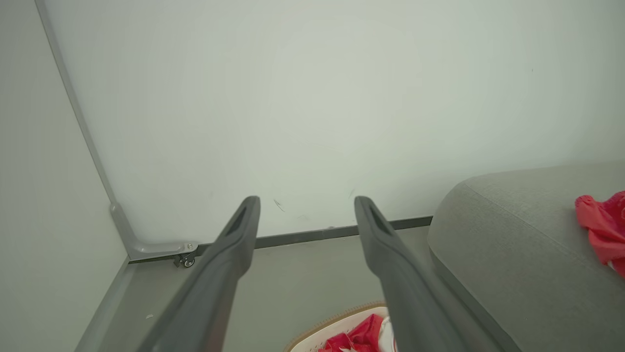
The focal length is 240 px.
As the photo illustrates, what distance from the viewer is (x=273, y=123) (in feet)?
2.294

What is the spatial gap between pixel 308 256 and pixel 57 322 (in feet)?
2.122

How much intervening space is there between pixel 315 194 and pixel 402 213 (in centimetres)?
37.9

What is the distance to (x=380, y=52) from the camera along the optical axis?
65.8 centimetres

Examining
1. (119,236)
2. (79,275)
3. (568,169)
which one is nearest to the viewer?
(79,275)

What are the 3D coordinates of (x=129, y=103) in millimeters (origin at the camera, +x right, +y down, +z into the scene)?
(-485, -219, 605)

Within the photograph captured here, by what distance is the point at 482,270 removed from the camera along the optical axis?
534mm

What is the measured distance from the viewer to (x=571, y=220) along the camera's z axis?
0.425 meters

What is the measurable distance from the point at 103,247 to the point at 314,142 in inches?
26.08

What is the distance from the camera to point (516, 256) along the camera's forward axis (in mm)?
462

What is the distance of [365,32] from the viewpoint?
0.629 metres

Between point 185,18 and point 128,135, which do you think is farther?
point 128,135

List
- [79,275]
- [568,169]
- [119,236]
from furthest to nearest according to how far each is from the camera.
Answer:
[119,236], [568,169], [79,275]

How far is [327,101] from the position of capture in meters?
0.698

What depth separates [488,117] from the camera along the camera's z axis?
817 mm

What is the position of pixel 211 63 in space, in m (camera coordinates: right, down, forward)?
(-0.261, -0.320, 0.603)

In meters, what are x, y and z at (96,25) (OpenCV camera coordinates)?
(-0.512, -0.382, 0.521)

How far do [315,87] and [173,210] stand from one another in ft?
1.928

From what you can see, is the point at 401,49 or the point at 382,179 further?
the point at 382,179

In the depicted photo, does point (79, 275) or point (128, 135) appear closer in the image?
point (79, 275)

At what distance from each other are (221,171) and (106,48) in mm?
411

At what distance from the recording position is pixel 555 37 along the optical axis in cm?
70.7

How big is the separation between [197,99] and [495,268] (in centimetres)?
83.7
